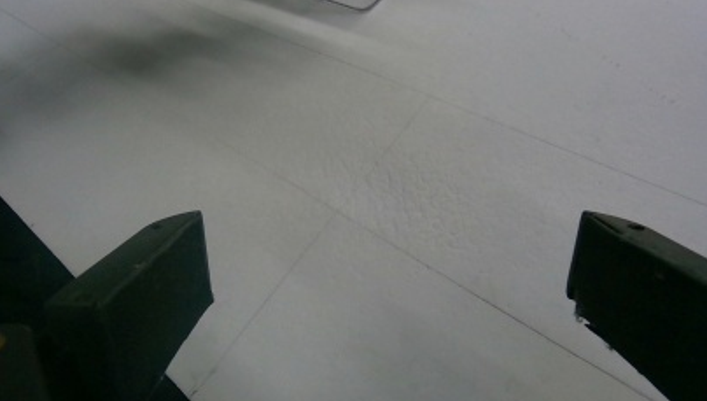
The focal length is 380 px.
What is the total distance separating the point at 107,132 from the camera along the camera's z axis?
10.19 inches

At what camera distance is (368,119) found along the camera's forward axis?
22.9cm

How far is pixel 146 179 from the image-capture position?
9.16 inches

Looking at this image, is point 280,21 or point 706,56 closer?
point 706,56

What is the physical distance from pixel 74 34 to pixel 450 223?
0.353 metres

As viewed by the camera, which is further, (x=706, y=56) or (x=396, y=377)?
(x=706, y=56)

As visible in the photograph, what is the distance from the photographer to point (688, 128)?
0.636ft

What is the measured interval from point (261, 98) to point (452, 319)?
0.588ft

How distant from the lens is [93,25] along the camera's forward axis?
1.071ft

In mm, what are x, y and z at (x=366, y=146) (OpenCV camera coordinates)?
(8, -31, 219)

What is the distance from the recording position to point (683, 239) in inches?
6.60

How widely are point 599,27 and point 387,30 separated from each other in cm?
13.3

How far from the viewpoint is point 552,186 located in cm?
19.0

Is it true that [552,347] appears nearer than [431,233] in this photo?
Yes

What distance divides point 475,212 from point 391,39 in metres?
0.140

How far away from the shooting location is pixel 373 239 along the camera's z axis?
0.626 feet

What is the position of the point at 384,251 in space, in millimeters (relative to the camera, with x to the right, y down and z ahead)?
(15, 25, 187)

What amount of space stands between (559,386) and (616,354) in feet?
0.089

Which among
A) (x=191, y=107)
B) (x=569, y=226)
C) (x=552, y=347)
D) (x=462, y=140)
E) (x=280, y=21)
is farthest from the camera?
(x=280, y=21)

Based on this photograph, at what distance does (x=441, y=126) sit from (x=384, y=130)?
1.30 inches

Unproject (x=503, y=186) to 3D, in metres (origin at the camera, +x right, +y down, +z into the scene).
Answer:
(0.076, -0.007, 0.194)

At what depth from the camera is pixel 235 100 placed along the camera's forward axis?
25.4cm

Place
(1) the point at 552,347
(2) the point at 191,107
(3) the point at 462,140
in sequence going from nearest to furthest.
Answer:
(1) the point at 552,347, (3) the point at 462,140, (2) the point at 191,107
